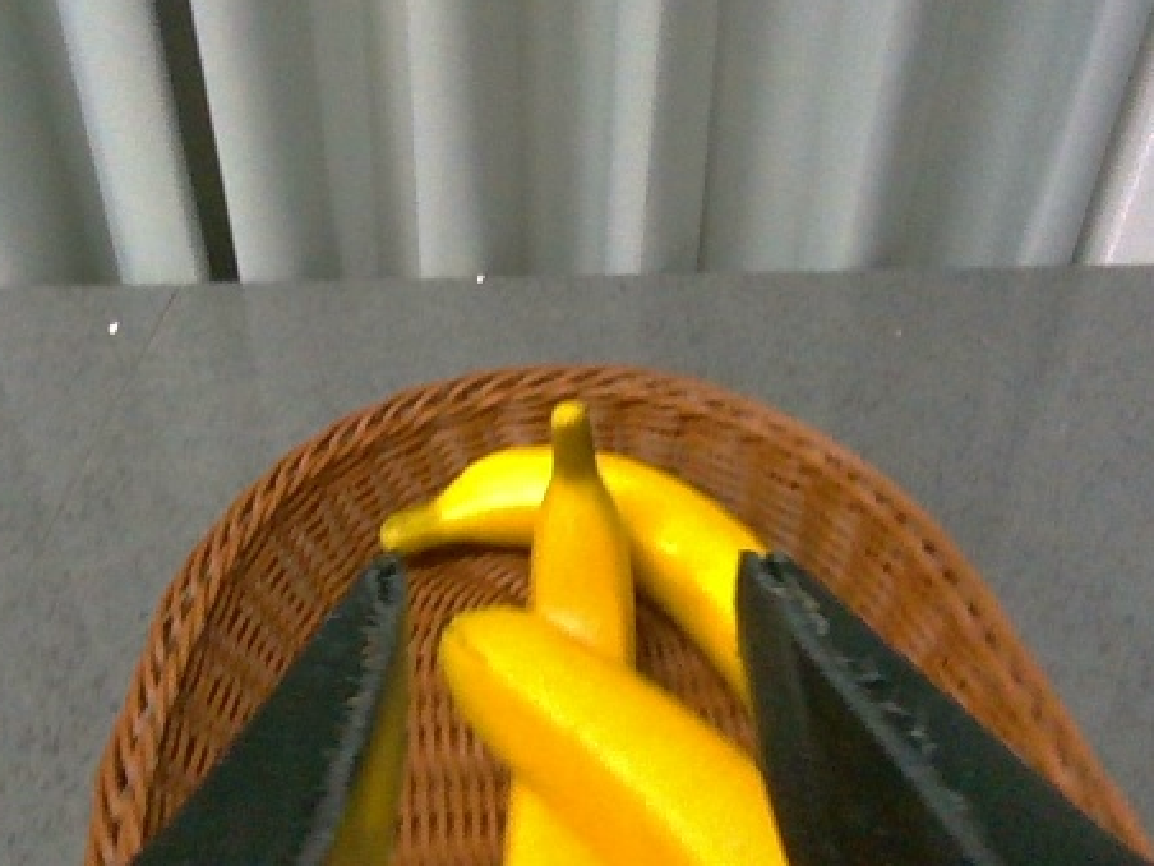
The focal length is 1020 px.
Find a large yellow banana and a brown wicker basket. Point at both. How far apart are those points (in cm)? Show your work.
Large yellow banana: pixel (665, 795), depth ≈ 24.0 cm
Brown wicker basket: pixel (243, 604), depth ≈ 33.8 cm
Gap across the image ≈ 12.2 cm
Depth gap = 33.8 - 24.0 = 9.8 cm
Straight-line distance = √(gap across the image² + depth gap²) = √(12.2² + 9.8²) = 15.6 cm
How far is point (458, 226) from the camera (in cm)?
61.8
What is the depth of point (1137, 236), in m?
0.599
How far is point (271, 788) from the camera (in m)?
0.067
